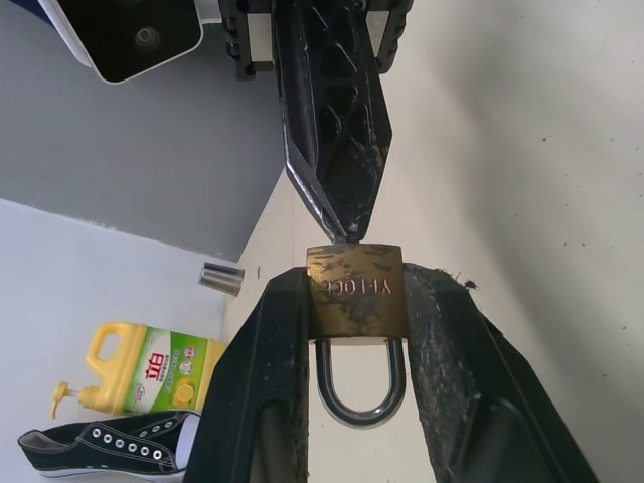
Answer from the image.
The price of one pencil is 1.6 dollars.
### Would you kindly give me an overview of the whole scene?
Black gripper fingers are holding a worn brass-colored padlock with a metal shackle, and another black pointed part reaches toward it from above. To the left are a yellow jug with a pump and a colorful label, a black-and-white shoe, and a small silver cylinder. The background is made up of pale and gray surfaces, with some dark specks on the right.

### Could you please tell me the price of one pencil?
The price of one pencil is 1.6 dollars.

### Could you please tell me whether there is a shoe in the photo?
Yes, there is a shoe in the photo.

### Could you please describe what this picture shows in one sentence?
A black robotic gripper holds a brass-colored padlock above a pale surface, with a yellow bottle and a black-and-white shoe off to the side.

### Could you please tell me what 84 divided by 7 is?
84 divided by 7 is 12.

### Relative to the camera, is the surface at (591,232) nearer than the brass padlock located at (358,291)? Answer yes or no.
No.

